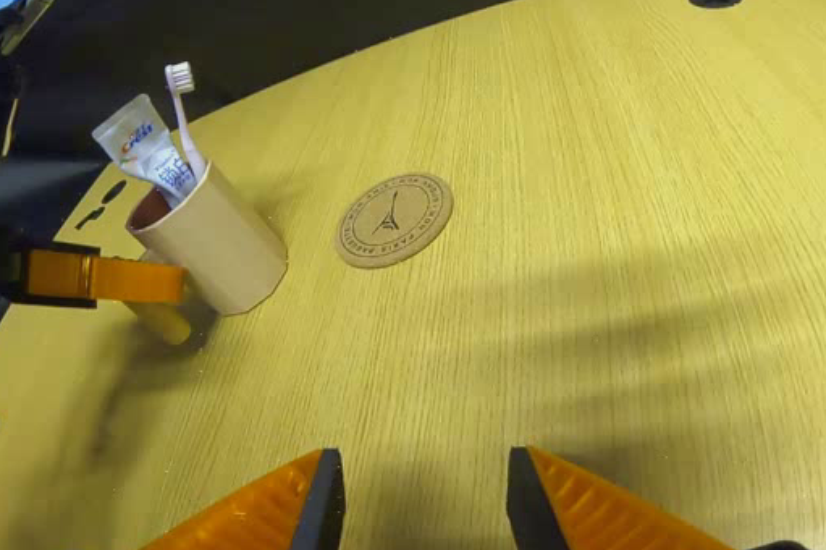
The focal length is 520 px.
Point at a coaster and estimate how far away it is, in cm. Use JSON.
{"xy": [391, 220], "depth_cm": 35.7}
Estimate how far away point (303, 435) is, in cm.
26.0
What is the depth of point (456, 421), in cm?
22.7
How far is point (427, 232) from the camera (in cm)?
33.3
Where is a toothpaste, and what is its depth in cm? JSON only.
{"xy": [133, 139], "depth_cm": 29.1}
